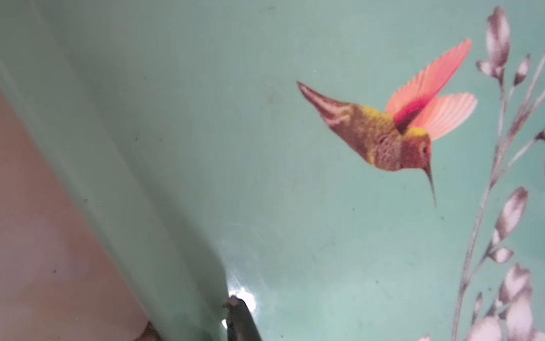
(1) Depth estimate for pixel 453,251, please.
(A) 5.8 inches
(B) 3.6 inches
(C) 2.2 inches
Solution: (A) 5.8 inches
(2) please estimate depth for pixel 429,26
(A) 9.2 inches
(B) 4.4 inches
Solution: (B) 4.4 inches
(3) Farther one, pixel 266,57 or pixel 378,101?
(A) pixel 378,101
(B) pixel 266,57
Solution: (A) pixel 378,101
